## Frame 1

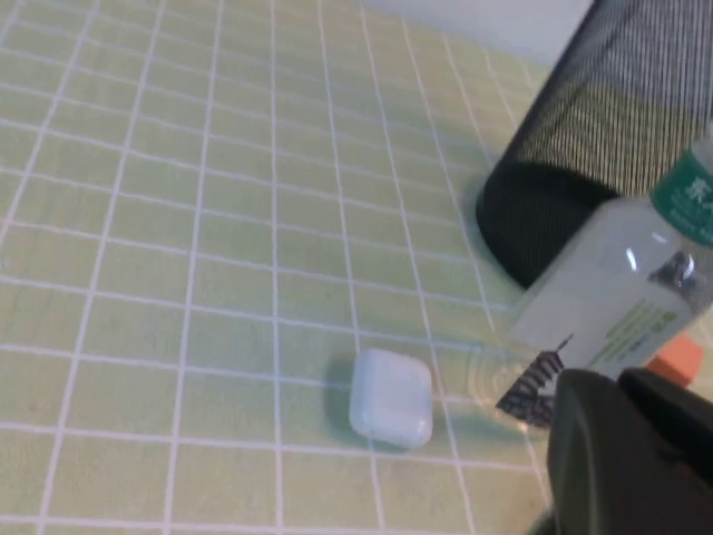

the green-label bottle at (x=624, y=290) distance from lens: 30.7 centimeters
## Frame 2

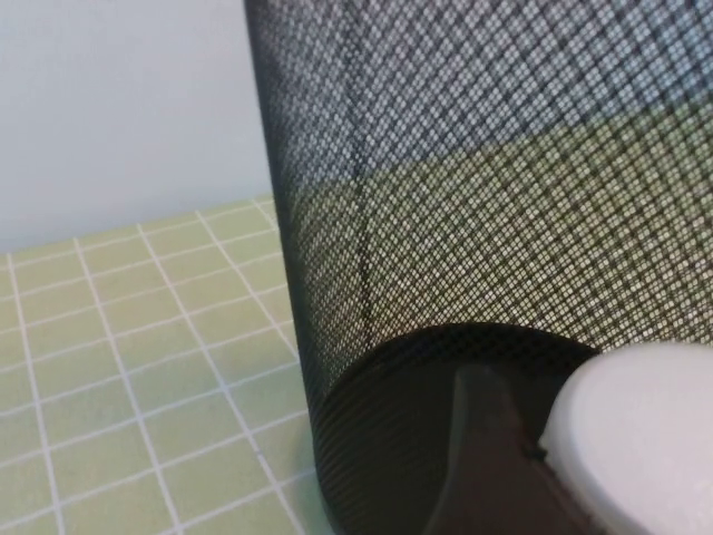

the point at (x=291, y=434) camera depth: 37.0 centimeters
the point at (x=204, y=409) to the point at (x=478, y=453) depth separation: 30.7 centimeters
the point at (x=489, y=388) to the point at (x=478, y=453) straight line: 2.3 centimeters
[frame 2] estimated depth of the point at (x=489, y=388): 10.2 centimeters
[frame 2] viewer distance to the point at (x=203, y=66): 54.3 centimeters
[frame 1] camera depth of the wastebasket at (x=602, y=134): 44.3 centimeters
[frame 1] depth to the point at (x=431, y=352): 40.0 centimeters
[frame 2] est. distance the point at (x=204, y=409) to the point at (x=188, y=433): 1.9 centimeters
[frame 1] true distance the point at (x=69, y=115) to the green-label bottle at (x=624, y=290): 34.1 centimeters
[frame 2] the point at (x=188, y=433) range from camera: 37.2 centimeters
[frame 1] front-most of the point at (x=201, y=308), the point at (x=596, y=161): the point at (x=201, y=308)
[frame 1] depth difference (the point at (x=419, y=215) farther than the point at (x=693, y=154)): 20.2 centimeters
